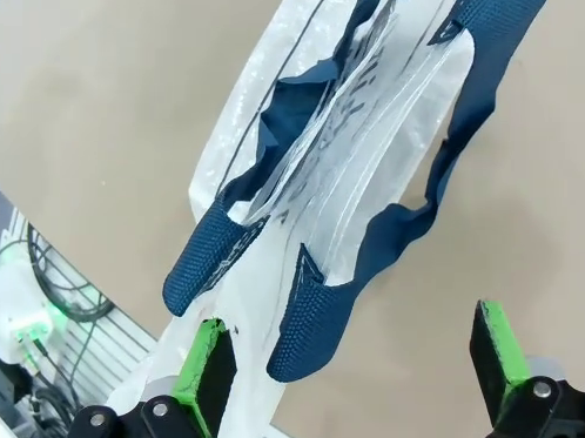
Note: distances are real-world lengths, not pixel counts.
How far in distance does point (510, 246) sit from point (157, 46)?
380 mm

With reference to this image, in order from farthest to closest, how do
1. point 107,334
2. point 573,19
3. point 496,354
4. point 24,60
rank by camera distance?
point 107,334, point 24,60, point 573,19, point 496,354

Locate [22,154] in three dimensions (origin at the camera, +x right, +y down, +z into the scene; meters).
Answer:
(-0.358, -0.082, 0.481)

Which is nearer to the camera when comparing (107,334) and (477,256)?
(477,256)

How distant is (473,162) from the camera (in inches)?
12.15

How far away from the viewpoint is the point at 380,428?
0.351 meters

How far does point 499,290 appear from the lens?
0.309 m

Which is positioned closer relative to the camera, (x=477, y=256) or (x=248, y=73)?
(x=477, y=256)

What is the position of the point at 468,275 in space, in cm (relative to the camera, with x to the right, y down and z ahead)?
(13.9, 4.6, 31.7)

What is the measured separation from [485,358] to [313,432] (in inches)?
12.33

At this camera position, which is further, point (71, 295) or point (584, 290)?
point (71, 295)

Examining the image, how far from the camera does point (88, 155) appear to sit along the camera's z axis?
1.433ft

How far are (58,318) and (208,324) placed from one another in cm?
67.3

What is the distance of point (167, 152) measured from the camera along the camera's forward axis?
400 mm

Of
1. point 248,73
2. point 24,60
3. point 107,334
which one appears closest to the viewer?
point 248,73

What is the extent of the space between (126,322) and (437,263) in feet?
1.602

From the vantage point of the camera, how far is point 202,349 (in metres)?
0.113

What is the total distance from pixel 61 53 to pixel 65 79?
3.8cm

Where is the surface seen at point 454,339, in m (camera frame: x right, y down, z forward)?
(0.132, 0.101, 0.324)

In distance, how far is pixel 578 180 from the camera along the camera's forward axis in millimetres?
280

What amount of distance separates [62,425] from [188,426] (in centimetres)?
83.2

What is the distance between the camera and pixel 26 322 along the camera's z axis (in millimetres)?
618

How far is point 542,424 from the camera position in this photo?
71 millimetres
